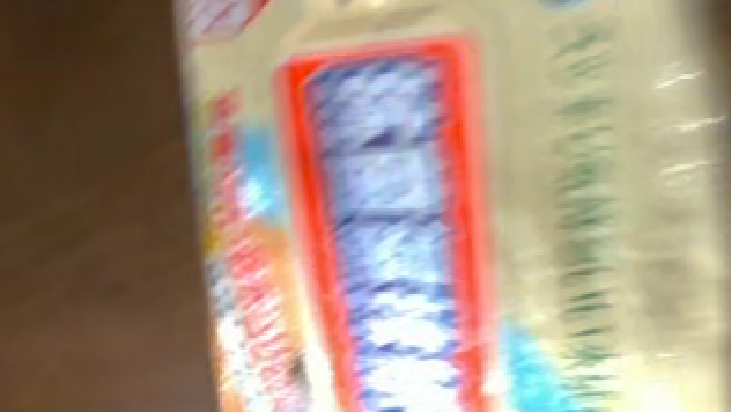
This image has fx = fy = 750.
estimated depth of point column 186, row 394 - 0.243 m
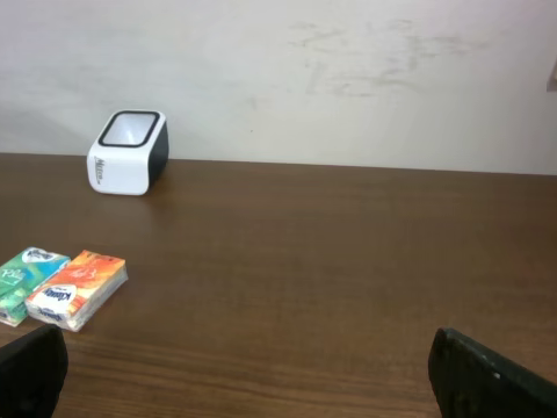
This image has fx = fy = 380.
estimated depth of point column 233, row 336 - 0.309 m
